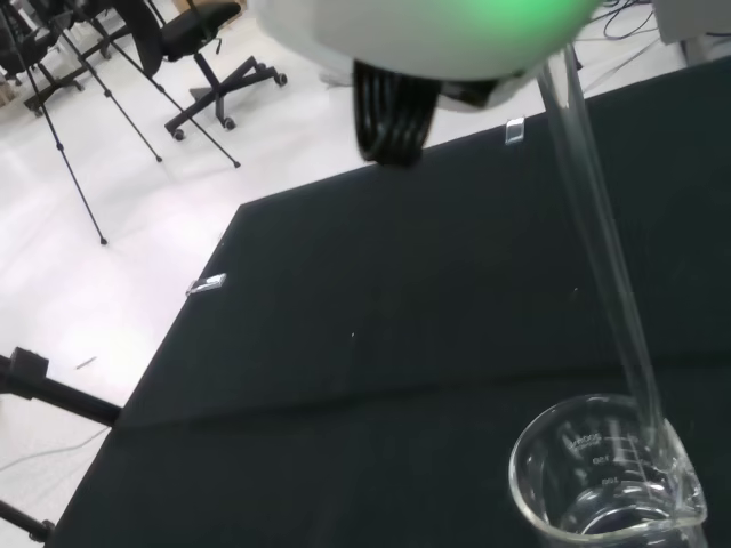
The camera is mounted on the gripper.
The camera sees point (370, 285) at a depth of 2ft.
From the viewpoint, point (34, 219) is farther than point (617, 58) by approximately 5ft.
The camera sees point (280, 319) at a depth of 2ft.
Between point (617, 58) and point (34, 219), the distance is 10ft.
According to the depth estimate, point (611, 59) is 7ft from the camera.
